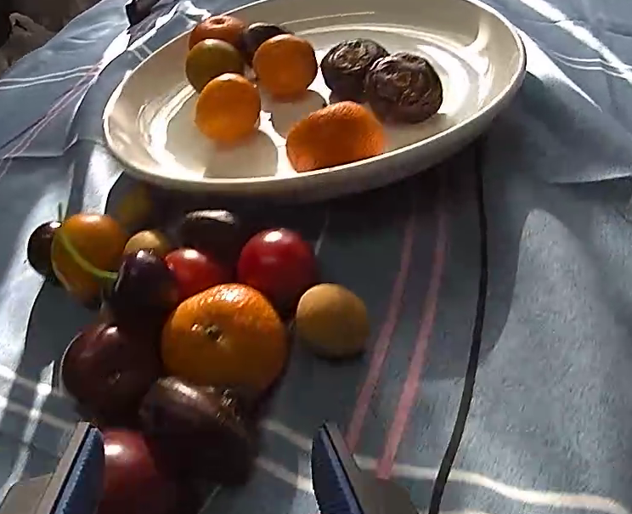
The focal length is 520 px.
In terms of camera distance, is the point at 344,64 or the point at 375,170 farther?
the point at 344,64

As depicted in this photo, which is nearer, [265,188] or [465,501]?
[465,501]

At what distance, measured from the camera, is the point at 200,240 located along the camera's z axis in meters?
0.209

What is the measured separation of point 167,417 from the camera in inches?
5.60

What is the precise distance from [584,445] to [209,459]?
11.2 cm

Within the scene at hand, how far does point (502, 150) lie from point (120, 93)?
0.786 ft

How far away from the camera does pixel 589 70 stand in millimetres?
305

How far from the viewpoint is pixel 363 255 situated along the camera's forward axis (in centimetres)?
22.4

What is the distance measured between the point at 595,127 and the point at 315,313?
17.9 cm

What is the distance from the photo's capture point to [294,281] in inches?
7.57

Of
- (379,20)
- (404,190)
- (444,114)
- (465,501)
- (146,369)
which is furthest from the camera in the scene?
(379,20)

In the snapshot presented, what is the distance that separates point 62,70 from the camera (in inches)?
19.08

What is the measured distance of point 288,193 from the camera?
0.219 m

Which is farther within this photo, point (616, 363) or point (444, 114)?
point (444, 114)

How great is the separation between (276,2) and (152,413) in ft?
1.159

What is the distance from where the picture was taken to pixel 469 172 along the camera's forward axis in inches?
9.33

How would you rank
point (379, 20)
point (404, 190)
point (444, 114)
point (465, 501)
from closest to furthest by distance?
point (465, 501), point (404, 190), point (444, 114), point (379, 20)

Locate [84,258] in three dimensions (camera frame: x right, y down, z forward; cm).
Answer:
(-10.1, 0.0, 21.5)

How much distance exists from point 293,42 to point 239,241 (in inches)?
6.11

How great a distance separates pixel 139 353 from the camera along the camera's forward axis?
0.555ft

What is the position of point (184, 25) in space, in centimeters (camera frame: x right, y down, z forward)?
(-12.1, -23.6, 47.8)

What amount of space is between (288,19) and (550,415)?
34.6 cm

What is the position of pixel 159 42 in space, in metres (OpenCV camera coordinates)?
(-0.138, -0.204, 0.447)
